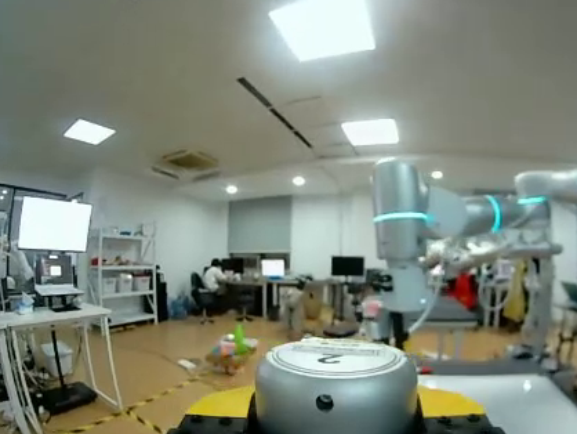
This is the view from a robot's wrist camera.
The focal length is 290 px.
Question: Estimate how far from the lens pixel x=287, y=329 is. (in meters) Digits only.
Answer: 3.86

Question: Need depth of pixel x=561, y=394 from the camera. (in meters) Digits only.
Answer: 0.33

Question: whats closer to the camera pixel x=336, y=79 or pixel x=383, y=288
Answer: pixel x=383, y=288

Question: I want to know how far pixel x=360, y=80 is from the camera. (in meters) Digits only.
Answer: 2.37

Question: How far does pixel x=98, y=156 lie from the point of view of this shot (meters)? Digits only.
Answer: 3.82

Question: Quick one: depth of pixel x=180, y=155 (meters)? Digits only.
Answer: 4.11

